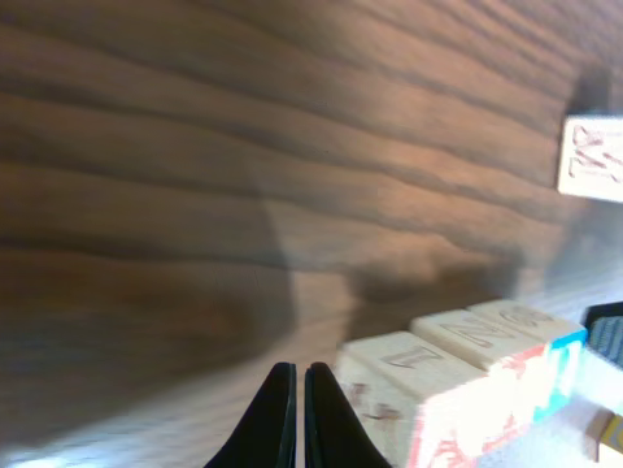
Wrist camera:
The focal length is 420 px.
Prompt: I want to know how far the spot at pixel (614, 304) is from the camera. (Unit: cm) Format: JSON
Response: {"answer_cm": 16.8}

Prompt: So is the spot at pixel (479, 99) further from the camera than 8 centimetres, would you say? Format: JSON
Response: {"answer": true}

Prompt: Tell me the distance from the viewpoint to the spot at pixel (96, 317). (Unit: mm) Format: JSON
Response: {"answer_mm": 78}

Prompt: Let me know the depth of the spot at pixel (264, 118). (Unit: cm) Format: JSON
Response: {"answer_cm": 9.0}

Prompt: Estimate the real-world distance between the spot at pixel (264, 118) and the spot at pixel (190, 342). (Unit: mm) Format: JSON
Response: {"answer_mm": 51}

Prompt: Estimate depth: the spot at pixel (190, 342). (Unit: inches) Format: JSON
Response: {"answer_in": 3.6}

